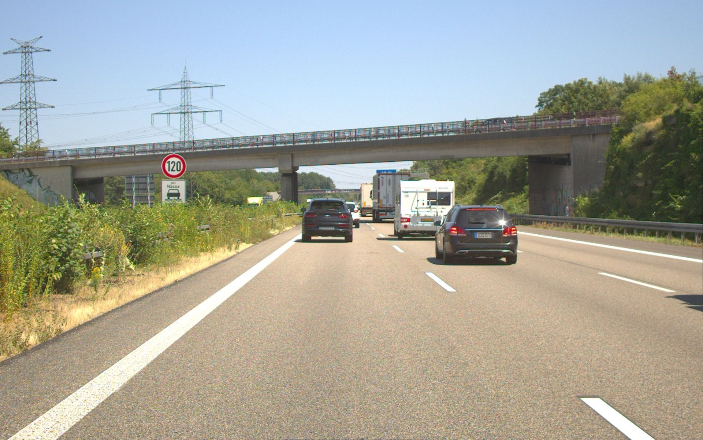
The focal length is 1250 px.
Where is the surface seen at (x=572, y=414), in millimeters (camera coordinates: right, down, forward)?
(1621, 1429, 9088)

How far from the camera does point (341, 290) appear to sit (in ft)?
70.9

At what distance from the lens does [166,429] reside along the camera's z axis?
836cm

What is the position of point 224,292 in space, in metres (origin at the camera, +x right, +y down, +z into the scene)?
(-2.08, 1.27, 20.99)

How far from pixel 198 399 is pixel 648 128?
6256cm

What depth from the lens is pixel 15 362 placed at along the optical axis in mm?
11974

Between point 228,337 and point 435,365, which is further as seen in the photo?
point 228,337

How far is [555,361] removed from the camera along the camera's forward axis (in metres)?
12.1

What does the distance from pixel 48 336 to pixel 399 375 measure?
4.42 m

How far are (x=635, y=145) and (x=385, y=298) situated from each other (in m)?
56.6

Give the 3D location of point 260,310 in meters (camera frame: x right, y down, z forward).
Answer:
(-1.25, 1.33, 17.75)

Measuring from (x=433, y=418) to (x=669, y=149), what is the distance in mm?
58776

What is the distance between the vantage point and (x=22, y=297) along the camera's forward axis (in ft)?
49.2

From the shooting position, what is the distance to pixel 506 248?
29.5 meters

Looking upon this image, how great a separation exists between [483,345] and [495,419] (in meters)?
4.76

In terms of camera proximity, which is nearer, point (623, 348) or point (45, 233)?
point (623, 348)

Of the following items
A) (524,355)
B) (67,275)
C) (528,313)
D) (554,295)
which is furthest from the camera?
(554,295)

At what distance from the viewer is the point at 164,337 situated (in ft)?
46.0

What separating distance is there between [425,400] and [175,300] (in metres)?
10.1

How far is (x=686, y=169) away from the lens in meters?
60.0

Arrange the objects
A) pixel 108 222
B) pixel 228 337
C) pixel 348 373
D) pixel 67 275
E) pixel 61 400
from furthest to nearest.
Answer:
1. pixel 108 222
2. pixel 67 275
3. pixel 228 337
4. pixel 348 373
5. pixel 61 400

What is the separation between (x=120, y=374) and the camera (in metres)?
11.0

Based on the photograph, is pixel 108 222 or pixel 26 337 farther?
pixel 108 222
